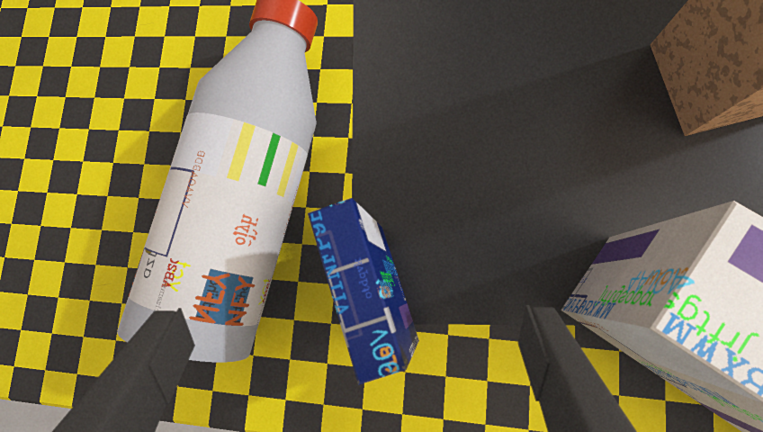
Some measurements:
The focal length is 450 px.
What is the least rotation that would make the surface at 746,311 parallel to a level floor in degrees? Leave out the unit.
0

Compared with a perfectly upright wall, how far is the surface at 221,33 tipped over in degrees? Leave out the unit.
90

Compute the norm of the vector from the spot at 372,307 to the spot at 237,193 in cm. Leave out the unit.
7.8

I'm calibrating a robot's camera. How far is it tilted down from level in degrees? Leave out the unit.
78

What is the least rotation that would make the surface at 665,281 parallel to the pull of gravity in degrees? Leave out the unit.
0

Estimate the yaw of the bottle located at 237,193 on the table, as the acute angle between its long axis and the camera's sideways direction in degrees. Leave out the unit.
75

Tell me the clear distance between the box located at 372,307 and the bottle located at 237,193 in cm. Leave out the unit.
2.6

